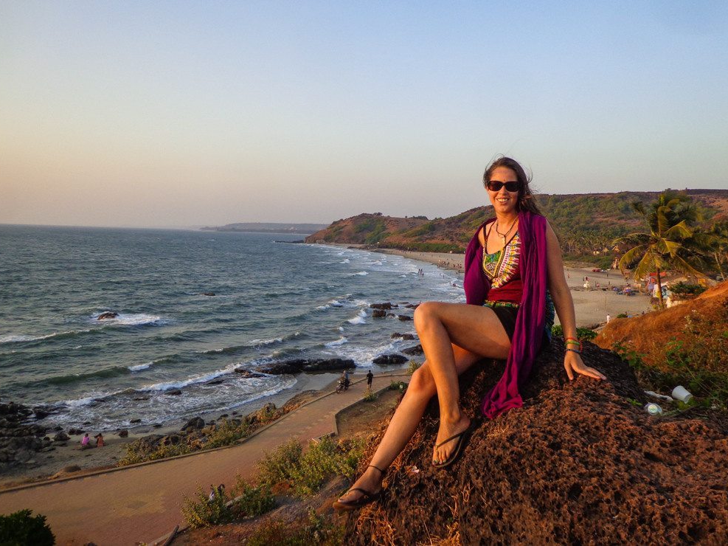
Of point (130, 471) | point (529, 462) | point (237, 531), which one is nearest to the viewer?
point (529, 462)

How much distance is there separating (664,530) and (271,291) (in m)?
48.5

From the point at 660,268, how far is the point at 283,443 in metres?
18.0

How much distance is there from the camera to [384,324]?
114 ft

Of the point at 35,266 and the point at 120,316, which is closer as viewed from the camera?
the point at 120,316

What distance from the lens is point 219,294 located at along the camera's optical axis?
46.9 m

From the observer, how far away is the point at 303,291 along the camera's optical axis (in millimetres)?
50474

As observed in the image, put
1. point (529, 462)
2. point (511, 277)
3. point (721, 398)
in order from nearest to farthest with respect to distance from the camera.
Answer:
point (529, 462), point (511, 277), point (721, 398)

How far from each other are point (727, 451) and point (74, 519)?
1142 centimetres

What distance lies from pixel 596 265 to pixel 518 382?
72.1 meters

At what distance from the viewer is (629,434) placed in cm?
256

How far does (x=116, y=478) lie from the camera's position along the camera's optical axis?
11.5 m

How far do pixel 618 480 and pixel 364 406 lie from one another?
14.4 m

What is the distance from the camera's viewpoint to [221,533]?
6.98 m

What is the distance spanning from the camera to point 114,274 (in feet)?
195

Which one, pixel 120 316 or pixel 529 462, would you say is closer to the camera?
pixel 529 462

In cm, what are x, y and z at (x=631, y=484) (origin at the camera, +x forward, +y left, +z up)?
(224, -127, -101)

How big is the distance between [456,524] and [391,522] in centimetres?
46

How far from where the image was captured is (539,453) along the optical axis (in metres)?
2.57

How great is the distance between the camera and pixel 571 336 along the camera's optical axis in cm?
321

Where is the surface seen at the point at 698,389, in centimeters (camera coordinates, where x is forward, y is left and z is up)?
(456, -324, -114)

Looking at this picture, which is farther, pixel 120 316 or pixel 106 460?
pixel 120 316

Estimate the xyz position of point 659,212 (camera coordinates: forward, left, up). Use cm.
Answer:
(1895, -1192, 242)
